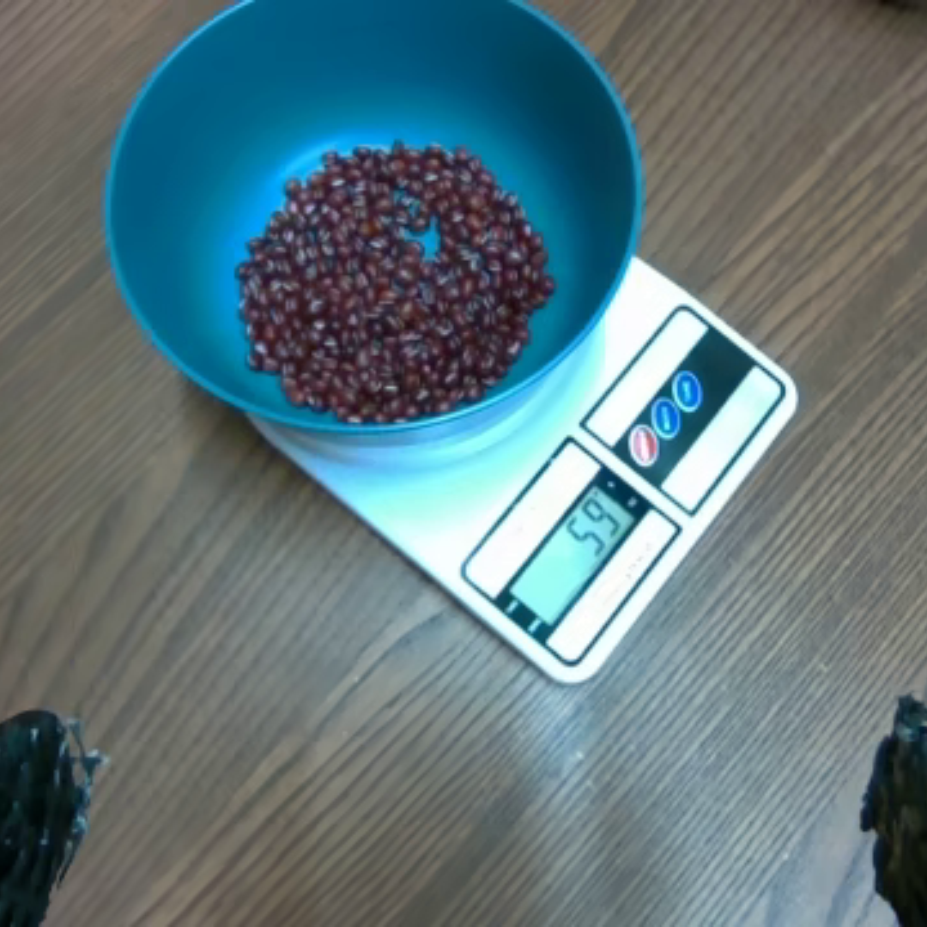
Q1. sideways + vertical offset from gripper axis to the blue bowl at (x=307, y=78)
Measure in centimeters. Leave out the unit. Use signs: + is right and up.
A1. -6.5, 6.5

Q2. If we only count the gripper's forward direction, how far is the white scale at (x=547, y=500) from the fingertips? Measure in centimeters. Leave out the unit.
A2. 20.4

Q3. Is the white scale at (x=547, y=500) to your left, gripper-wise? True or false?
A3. False

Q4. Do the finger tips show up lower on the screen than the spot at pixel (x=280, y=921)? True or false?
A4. False

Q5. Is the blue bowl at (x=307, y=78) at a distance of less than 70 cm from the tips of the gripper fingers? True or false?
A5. True

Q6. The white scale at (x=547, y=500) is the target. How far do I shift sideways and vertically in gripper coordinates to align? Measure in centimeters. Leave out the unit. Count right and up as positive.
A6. 2.3, -7.7

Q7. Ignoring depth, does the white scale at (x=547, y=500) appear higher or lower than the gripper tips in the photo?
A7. Higher

